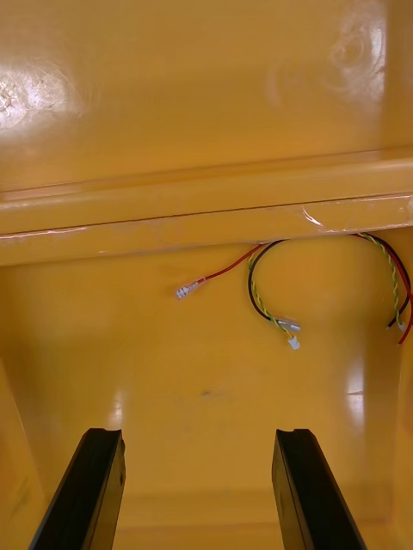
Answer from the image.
I'd like to know the distance between point (231, 302) and point (341, 300). In centimetres, please.
Answer: 7.6 centimetres
So how far away from us is point (378, 516) in this picture? In centimetres, please.
Answer: 29.2 centimetres
Any idea how far point (246, 26) is from point (378, 516)? In centimetres, please.
Answer: 38.7 centimetres
In this image, is point (60, 66) over 50 centimetres away from the camera?
Answer: no
Please tell me the depth of point (329, 308) as seen from the camera. In centimetres, please.
Answer: 23.6 centimetres
Is point (231, 302) or is point (196, 453) the farther one from the camera?
Answer: point (196, 453)
How far from the camera would you say point (341, 300) is? In centimetres, please.
Answer: 23.4 centimetres
